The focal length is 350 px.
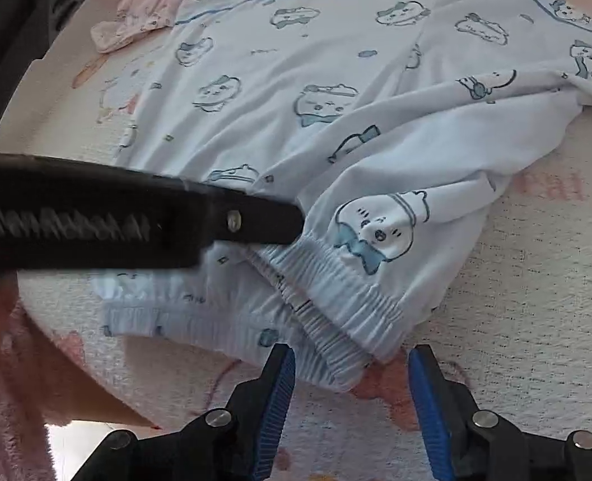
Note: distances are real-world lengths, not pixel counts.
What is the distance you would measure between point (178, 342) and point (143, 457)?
0.097m

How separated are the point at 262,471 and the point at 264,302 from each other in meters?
0.082

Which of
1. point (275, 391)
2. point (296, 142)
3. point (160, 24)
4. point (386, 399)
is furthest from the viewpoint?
point (160, 24)

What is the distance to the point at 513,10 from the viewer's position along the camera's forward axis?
179 mm

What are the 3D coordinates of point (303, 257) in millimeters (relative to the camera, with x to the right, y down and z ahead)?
(3, 6, 132)

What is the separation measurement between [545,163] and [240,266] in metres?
0.153

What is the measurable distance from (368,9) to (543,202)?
194mm

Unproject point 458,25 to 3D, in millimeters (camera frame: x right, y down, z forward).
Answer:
(104, -153, 185)

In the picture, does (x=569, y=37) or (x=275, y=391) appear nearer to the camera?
(x=275, y=391)

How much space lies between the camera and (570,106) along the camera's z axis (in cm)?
13.2

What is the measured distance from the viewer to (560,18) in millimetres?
166

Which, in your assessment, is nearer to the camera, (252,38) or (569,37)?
(569,37)

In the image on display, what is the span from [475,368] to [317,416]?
66 millimetres

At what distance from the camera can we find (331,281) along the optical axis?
125 millimetres

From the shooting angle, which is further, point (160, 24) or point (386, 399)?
point (160, 24)

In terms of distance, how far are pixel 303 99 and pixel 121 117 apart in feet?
0.570

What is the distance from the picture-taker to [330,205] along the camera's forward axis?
139mm

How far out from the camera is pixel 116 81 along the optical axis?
30.3 centimetres

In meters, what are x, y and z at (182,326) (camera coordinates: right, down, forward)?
(-0.054, 0.038, 0.151)

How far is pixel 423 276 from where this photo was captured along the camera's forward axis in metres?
0.118

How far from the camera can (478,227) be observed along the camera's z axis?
12.6cm

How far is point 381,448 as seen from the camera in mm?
112

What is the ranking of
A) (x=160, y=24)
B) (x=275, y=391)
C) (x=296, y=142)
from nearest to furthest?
(x=275, y=391) → (x=296, y=142) → (x=160, y=24)
